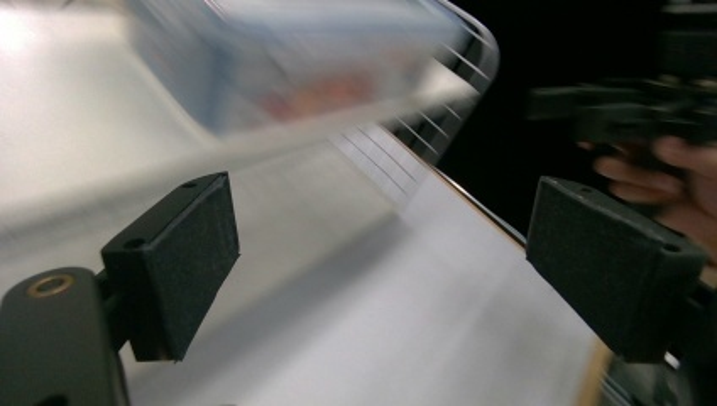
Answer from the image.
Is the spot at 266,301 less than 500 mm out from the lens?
yes
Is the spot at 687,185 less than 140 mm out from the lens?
no
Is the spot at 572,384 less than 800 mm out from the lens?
yes
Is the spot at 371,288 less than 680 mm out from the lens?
yes
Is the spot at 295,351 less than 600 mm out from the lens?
yes
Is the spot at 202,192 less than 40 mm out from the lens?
no
